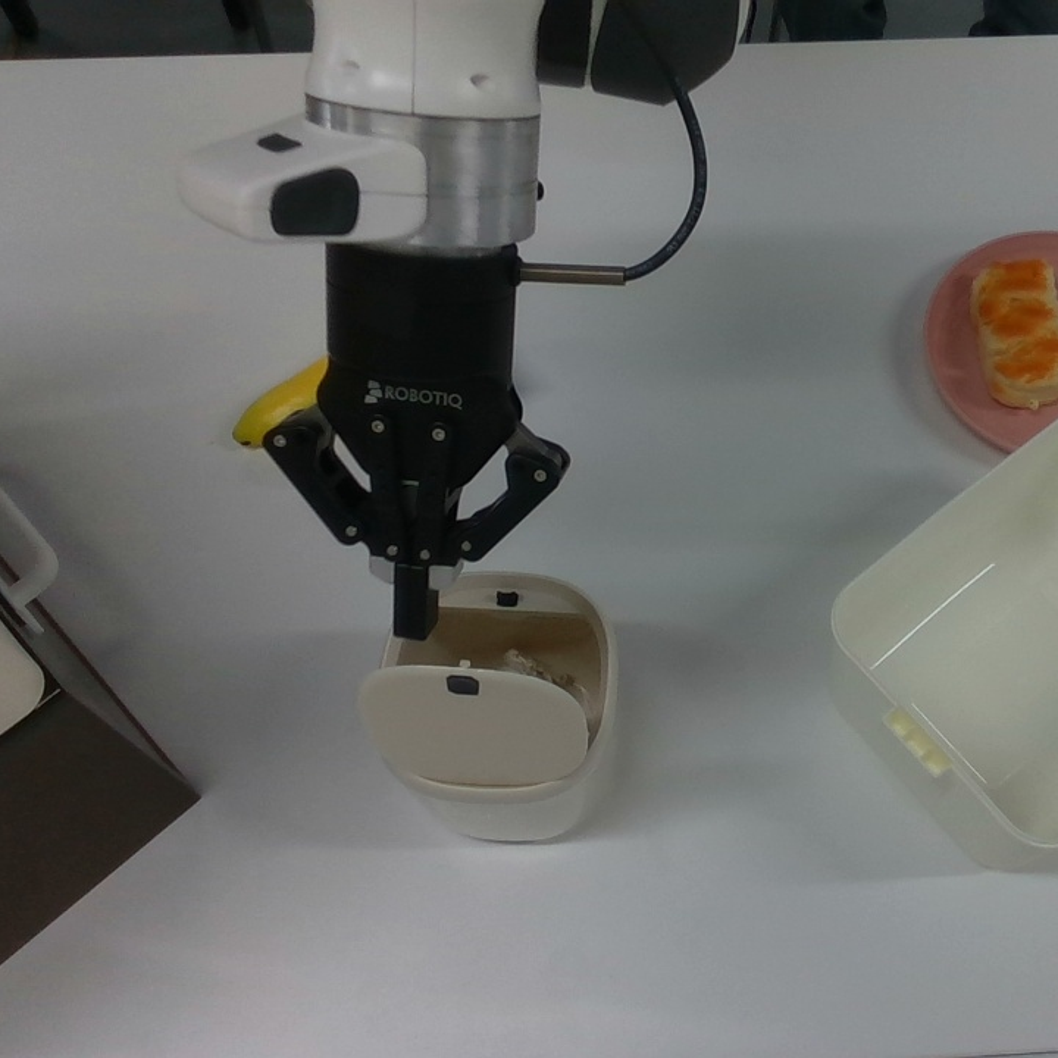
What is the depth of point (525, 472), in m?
0.551
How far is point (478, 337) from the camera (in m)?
0.514
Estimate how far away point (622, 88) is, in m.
0.575
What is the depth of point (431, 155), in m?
0.470
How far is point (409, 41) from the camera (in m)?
0.458
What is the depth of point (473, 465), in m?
0.548
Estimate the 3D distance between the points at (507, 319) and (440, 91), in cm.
9.7
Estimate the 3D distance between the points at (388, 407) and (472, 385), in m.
0.038
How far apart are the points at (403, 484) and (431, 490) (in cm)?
1.5
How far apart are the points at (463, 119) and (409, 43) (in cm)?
3.1
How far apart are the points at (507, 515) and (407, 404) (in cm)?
6.1
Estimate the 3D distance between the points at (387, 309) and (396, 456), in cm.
7.2
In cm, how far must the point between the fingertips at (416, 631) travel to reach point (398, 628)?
1.3
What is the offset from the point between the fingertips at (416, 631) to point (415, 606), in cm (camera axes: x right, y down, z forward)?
0.3, -1.2, -1.7
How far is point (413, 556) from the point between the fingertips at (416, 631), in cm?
3.8
